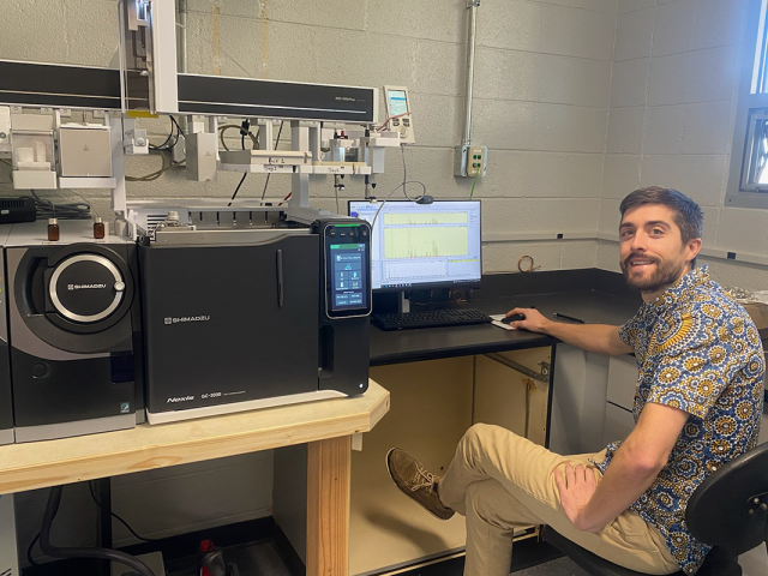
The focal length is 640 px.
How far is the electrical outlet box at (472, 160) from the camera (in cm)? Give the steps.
Edge pixels: (453, 161), (487, 161)
Physical span ≈ 13.4 cm
Span in the image = 487 - 453 = 34 px
Depth = focal length · physical span / span in the image = 640 · 13.4 / 34 = 252.2 cm
